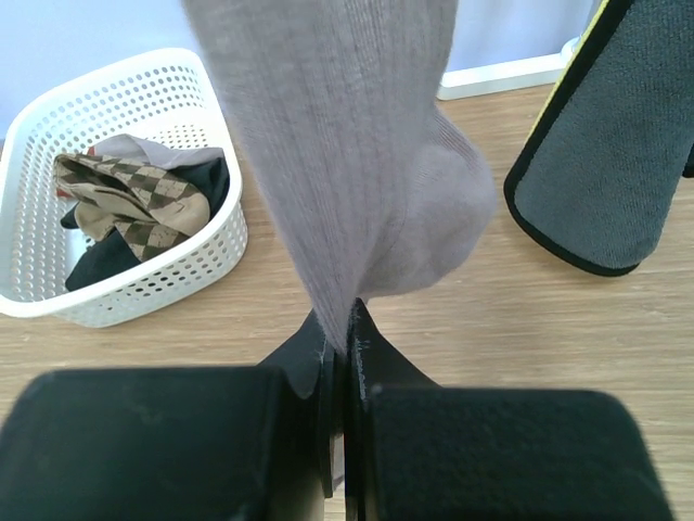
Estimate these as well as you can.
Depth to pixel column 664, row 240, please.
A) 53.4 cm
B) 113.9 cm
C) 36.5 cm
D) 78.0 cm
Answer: C
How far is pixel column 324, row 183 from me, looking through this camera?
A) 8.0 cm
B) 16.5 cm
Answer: A
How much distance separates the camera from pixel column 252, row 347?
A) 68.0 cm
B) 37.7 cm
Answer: B
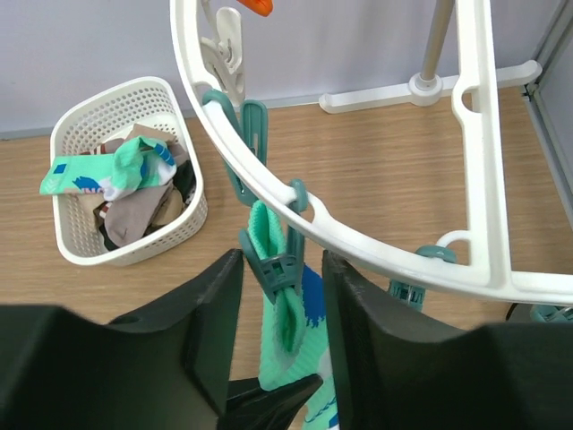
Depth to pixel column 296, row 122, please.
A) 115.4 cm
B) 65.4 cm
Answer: B
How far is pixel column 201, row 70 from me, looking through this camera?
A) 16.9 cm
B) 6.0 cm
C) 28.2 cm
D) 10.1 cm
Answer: A
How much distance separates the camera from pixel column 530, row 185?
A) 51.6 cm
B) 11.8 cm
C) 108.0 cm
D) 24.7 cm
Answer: A
